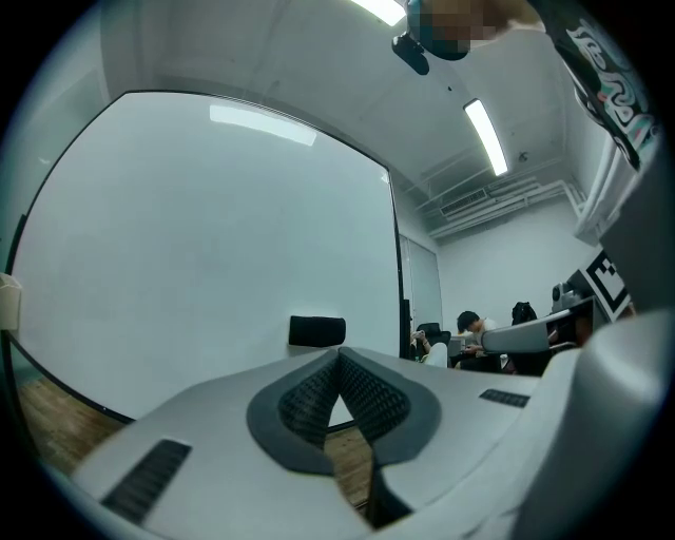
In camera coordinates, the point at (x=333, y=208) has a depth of 40 cm.
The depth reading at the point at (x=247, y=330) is 24 cm.
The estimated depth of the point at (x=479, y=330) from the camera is 145 cm.
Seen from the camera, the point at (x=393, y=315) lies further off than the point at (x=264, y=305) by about 16 cm.
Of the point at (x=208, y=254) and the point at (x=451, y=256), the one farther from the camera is the point at (x=451, y=256).
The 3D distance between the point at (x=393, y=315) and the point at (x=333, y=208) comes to 34 cm.
